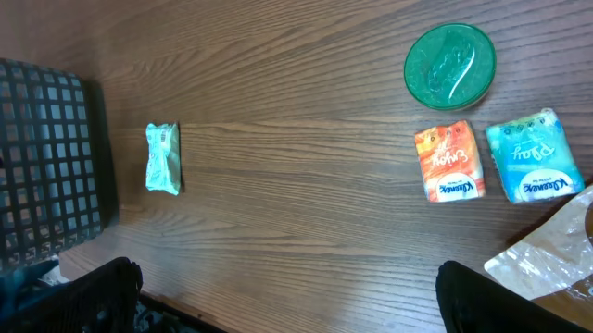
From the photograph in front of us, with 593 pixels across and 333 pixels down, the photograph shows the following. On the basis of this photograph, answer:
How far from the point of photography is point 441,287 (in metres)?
0.093

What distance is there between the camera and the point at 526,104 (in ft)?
0.901

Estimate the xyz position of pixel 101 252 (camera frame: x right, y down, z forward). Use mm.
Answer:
(-479, 220, 743)

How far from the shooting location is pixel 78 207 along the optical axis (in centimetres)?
59.3

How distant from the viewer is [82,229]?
1.978 ft

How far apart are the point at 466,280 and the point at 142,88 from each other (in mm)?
625

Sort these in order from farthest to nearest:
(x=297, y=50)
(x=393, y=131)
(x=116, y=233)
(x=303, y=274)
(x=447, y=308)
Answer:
(x=116, y=233) > (x=303, y=274) > (x=297, y=50) > (x=393, y=131) > (x=447, y=308)

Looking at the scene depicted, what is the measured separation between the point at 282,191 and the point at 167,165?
22.0 cm

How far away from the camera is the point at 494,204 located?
0.976 ft

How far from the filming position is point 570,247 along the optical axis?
240mm

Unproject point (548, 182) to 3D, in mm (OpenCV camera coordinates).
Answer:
(216, 15, 252)

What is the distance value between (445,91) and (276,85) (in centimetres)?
23.4

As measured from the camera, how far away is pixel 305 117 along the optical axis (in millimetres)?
398

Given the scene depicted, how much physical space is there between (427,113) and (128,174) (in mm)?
591

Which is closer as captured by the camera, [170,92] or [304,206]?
[304,206]

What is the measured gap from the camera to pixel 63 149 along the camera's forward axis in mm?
568

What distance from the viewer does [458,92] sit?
0.232 meters

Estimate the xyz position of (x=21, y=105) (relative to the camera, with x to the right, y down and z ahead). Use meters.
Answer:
(-0.468, -0.102, 0.513)

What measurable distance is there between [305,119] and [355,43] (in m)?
0.111

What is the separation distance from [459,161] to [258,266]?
1.084 ft

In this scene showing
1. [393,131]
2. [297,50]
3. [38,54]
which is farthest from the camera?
[38,54]

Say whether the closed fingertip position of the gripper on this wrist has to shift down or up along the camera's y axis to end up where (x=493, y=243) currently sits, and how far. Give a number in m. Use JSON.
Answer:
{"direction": "down", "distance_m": 0.045}

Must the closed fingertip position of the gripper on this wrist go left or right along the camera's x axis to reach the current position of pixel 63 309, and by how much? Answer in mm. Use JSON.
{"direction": "left", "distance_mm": 51}

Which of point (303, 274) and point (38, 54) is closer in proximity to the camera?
point (303, 274)

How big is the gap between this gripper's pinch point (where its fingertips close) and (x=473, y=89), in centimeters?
21.1

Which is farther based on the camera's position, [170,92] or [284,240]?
[170,92]

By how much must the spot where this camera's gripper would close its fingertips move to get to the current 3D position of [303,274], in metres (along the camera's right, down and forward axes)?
(0.014, 0.122, 0.335)
